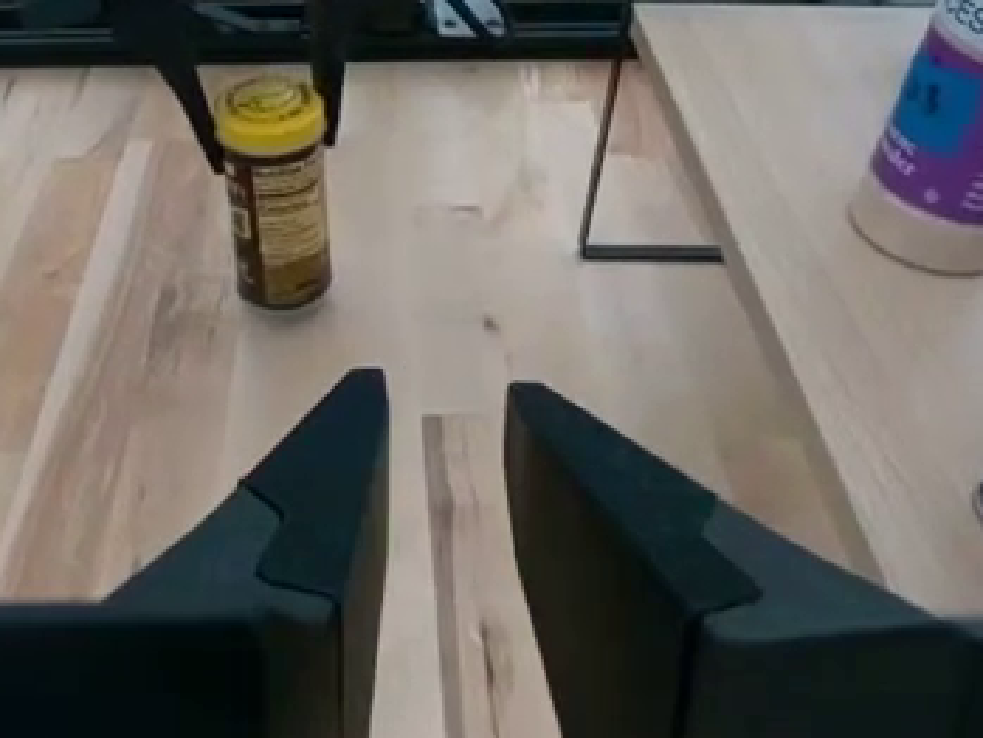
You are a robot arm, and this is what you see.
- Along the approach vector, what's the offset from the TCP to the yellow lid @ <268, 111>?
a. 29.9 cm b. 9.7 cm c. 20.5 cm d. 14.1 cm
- a.
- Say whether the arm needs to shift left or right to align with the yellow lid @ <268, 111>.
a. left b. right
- a.
